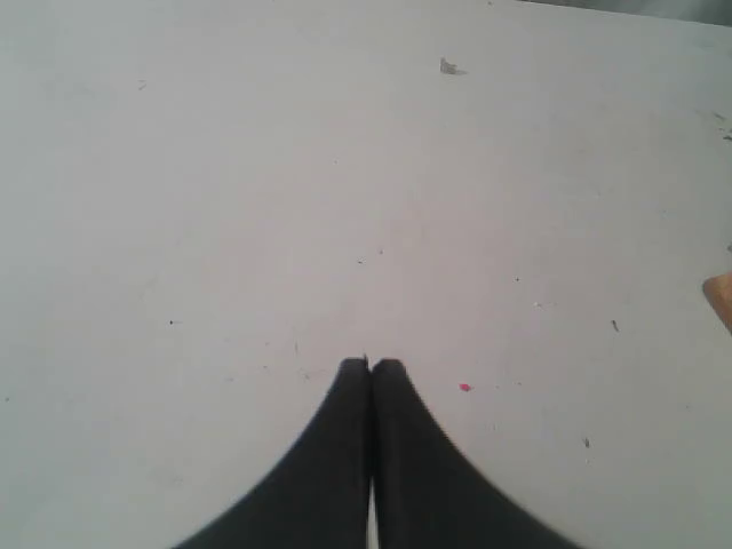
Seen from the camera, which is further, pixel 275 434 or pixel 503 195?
pixel 503 195

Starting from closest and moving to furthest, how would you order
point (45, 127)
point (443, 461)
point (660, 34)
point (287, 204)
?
point (443, 461) → point (287, 204) → point (45, 127) → point (660, 34)

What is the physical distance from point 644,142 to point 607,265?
162 millimetres

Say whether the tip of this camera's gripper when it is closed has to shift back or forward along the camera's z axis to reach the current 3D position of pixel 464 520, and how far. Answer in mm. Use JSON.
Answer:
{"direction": "back", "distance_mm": 56}

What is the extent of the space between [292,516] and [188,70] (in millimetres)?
472

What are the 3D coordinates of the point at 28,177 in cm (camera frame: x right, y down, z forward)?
(-21.1, -4.5, 35.7)

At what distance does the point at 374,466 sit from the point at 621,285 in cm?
27.7

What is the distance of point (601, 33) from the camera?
1.979 ft

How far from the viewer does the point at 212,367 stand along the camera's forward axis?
264 mm

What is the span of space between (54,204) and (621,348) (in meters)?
0.332

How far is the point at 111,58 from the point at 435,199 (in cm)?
31.2

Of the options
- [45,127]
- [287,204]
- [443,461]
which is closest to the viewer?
[443,461]

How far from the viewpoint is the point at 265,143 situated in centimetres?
40.7

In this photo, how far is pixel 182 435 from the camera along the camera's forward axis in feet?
0.787

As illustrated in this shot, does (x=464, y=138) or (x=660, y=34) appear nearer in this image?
(x=464, y=138)

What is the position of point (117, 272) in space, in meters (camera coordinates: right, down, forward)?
(-0.132, 0.013, 0.304)

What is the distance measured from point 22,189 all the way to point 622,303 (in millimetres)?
362

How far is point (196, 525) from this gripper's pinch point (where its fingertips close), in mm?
136

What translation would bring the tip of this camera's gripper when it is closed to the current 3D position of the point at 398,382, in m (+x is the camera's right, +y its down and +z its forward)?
(0.005, -0.007, -0.015)

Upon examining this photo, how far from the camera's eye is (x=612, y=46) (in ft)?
1.902

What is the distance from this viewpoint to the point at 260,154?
0.395 meters

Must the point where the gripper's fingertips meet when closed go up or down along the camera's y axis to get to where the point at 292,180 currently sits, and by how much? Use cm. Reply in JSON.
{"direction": "up", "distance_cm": 7.8}

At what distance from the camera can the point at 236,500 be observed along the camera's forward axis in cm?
22.3

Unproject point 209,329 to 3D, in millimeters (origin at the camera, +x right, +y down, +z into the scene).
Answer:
(-77, 40, 280)

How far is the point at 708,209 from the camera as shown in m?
0.388

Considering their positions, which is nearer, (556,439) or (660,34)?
(556,439)

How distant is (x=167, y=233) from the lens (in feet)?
1.078
